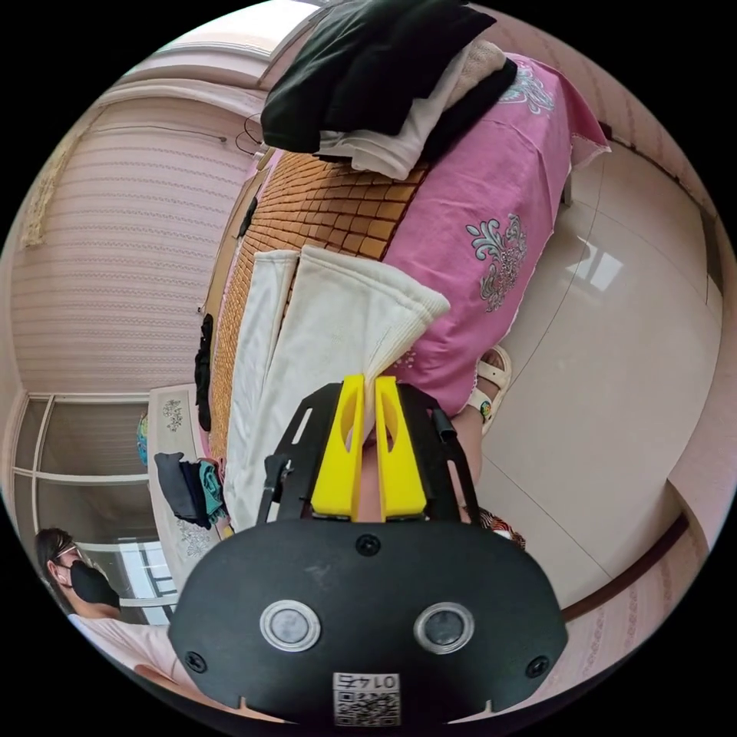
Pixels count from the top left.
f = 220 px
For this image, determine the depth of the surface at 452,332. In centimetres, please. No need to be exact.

About 21 cm

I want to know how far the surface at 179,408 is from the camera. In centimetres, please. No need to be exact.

About 154 cm

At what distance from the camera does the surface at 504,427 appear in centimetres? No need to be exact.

About 57 cm

